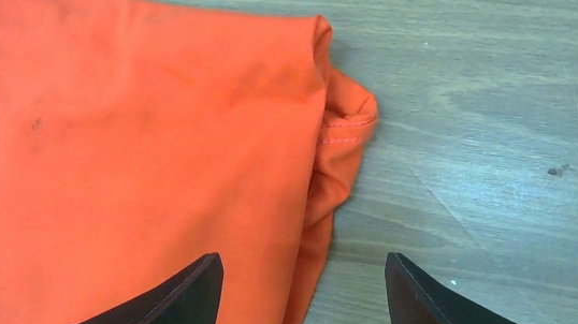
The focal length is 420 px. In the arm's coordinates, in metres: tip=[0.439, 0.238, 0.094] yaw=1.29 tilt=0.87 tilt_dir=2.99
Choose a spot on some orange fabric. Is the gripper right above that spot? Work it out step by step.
Orange fabric: at (149, 135)
Spot straight below the gripper: (327, 245)
Offset right in the picture ≈ -0.085 m
Offset up in the picture ≈ 0.057 m
Picture right, in the arm's axes = (cos(yaw), sin(yaw)) = (cos(1.29), sin(1.29)) = (0.277, 0.961)
Picture up, in the arm's axes = (-sin(yaw), cos(yaw)) = (-0.961, 0.277)
Move = offset right × picture right + offset up × picture up = -0.085 × (0.277, 0.961) + 0.057 × (-0.961, 0.277) = (-0.078, -0.066) m
Goal = tip + move = (0.439, 0.238) + (-0.078, -0.066) = (0.361, 0.172) m
Length of the move = √((-0.078)² + (-0.066)²) = 0.102 m
Lined up (within 0.02 m)? 0.102 ≥ 0.02, so no
